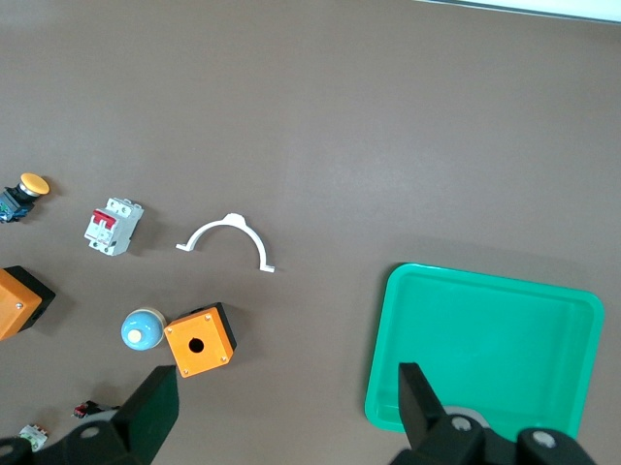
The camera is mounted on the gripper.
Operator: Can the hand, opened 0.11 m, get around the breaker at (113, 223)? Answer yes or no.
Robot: Yes
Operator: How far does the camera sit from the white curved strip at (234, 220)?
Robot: Around 0.567 m
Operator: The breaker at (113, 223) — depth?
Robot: Around 0.514 m
